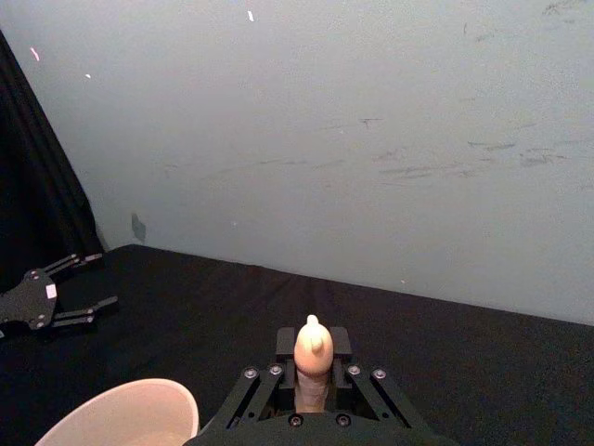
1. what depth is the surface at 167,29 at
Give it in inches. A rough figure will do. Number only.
21
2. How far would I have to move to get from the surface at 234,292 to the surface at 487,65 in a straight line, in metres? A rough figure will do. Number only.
0.43
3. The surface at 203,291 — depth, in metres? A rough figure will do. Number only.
0.58
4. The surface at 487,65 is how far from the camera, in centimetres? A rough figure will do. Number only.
32
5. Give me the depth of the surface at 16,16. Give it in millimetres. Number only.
754
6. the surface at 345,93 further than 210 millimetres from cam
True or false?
true
